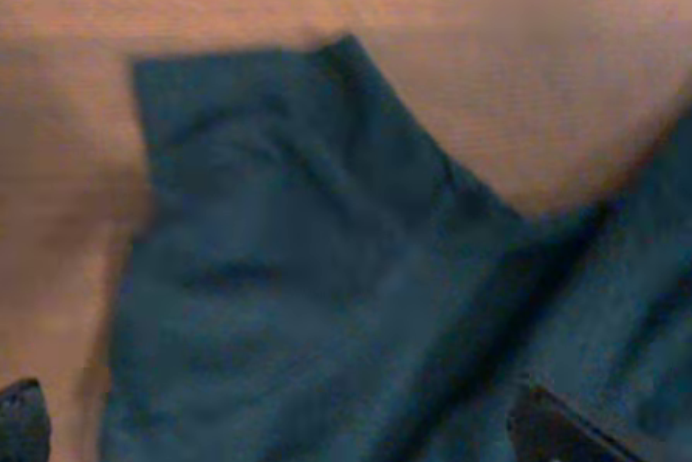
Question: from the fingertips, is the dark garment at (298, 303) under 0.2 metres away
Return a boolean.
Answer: True

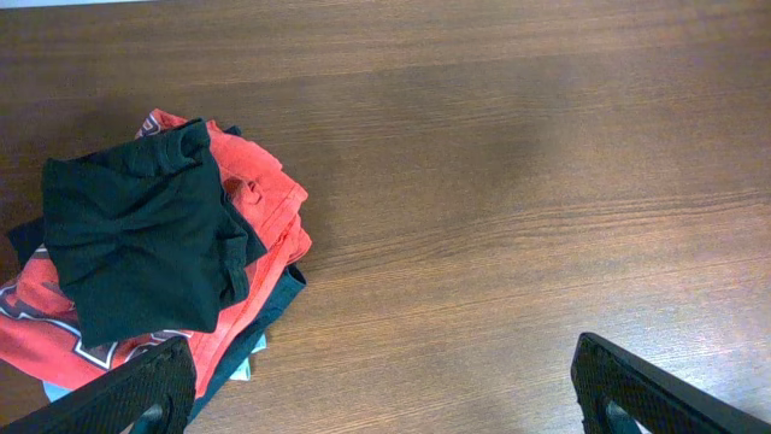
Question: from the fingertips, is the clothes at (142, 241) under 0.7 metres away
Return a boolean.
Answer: True

